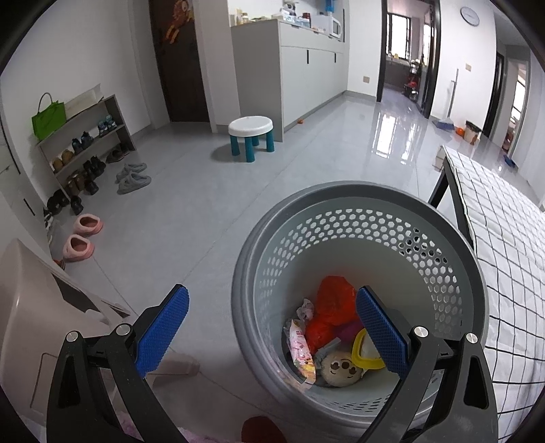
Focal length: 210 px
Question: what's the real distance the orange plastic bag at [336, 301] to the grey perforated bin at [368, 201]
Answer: About 17.1 cm, straight-line.

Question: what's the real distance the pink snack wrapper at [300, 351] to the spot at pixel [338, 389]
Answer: About 10.0 cm, straight-line.

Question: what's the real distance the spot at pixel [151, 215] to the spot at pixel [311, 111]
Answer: About 159.4 cm, straight-line.

